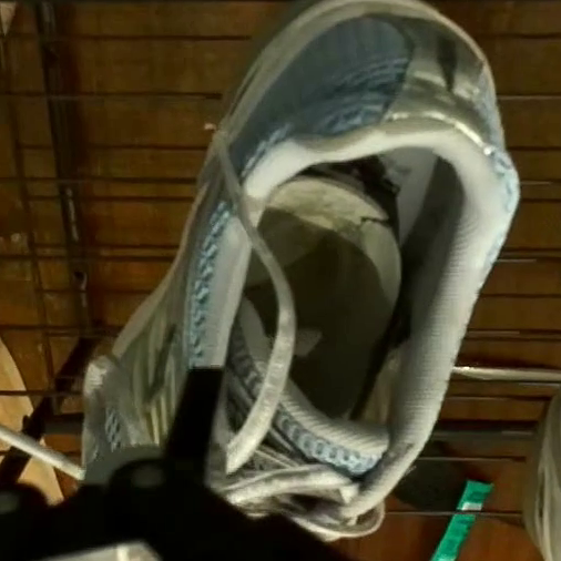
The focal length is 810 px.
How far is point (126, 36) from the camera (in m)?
0.57
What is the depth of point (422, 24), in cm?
21.3
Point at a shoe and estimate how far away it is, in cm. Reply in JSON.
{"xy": [313, 297], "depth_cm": 25.1}
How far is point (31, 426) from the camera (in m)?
0.54
